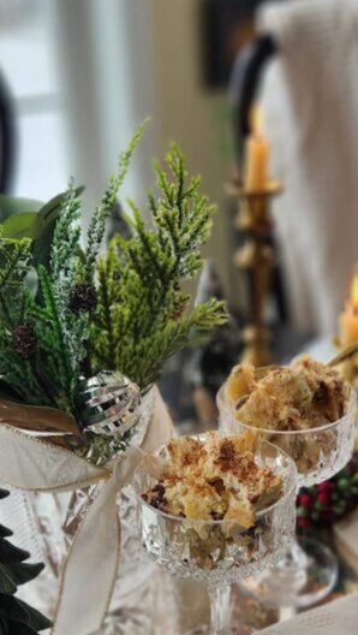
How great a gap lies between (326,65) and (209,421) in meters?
0.76

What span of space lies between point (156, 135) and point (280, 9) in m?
0.73

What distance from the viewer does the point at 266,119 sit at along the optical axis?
1.42 metres

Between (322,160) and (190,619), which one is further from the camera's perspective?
(322,160)

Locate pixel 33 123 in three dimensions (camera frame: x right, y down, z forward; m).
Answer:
(-0.36, -0.47, 2.04)

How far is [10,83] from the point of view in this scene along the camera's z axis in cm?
197

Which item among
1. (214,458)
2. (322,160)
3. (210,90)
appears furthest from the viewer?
(210,90)

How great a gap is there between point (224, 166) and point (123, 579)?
1703 mm

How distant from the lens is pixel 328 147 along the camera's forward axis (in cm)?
136

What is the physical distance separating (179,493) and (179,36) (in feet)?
5.68

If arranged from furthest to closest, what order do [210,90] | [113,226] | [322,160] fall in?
[210,90], [322,160], [113,226]

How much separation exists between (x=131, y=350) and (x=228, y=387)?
82 millimetres

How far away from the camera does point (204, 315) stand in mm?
529

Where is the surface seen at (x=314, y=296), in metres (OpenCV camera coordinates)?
(0.24, -0.04, 1.42)

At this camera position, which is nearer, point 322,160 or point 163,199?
point 163,199

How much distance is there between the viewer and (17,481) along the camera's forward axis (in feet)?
1.70

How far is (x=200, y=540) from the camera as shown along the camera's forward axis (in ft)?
1.51

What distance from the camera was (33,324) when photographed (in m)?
0.49

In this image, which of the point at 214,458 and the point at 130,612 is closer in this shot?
the point at 214,458

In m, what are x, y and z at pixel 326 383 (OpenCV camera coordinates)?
(0.11, 0.05, 0.56)

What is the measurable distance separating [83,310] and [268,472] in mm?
149

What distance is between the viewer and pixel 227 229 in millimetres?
2152

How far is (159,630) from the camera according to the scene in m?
0.60
